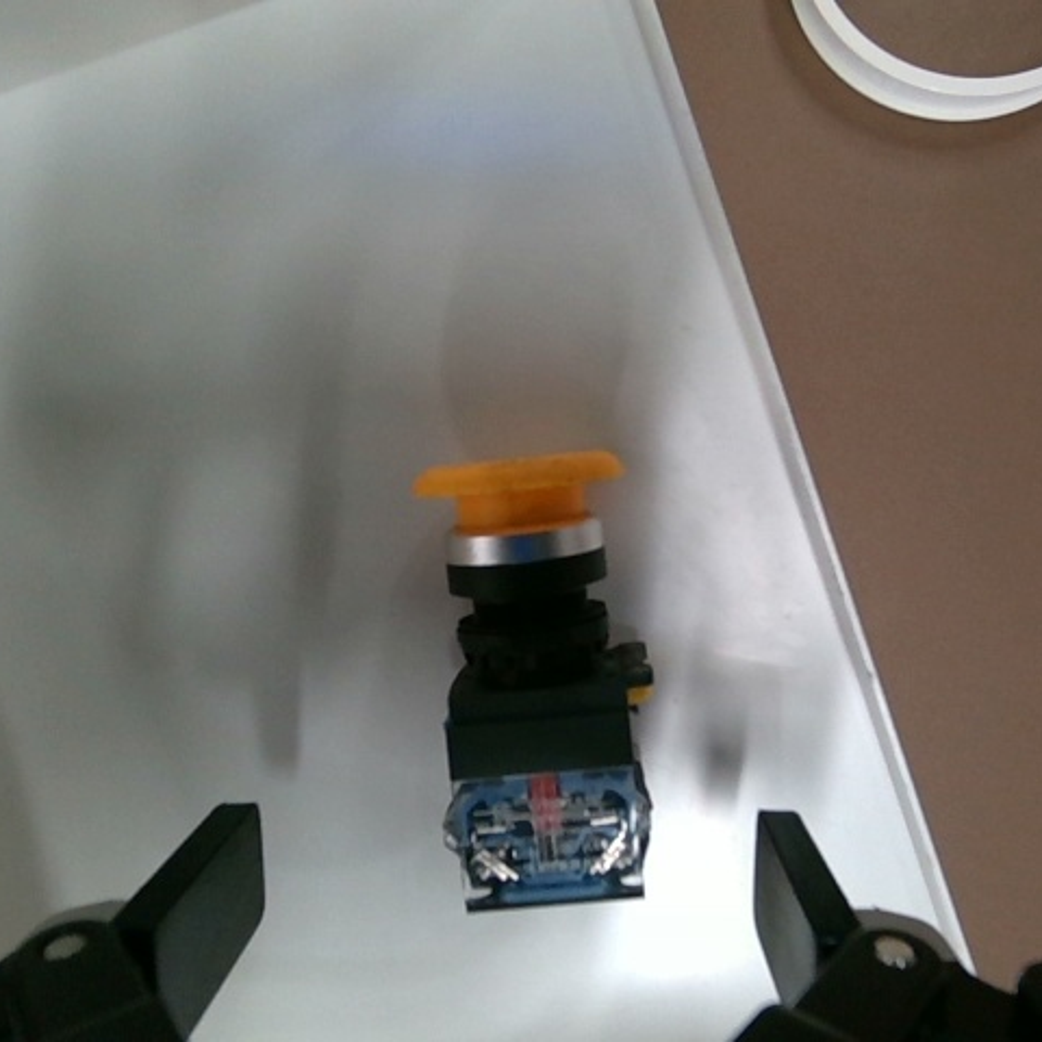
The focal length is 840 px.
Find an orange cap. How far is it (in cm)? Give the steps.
Pixel: (535, 493)
Endpoints: (516, 458), (524, 531)
Size in pixels = √((524 - 516)² + (531 - 458)²) = 73 px
True size ≈ 1.3 cm
Distance = focal length · true size / size in pixels = 840 · 1.3 / 73 = 15.0 cm
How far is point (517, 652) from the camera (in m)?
0.148
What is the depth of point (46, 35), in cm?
17.3
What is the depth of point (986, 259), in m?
0.372
